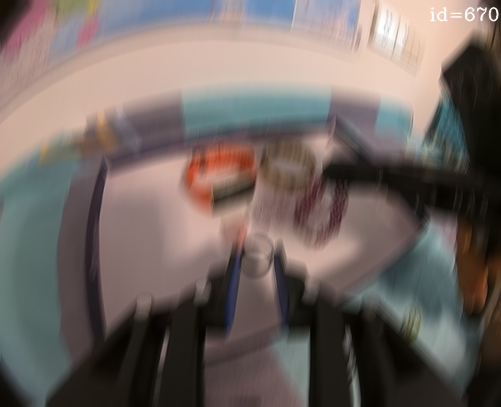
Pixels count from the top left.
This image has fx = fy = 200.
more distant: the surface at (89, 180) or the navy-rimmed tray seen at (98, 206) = surface at (89, 180)
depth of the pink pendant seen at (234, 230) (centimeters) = 15.7
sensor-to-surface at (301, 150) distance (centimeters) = 23.8
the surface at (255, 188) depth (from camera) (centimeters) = 19.0
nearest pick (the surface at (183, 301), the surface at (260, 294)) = surface at (183, 301)
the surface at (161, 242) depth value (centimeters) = 14.5
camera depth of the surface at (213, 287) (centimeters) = 8.4
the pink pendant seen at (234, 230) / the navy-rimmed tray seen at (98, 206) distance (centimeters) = 12.5
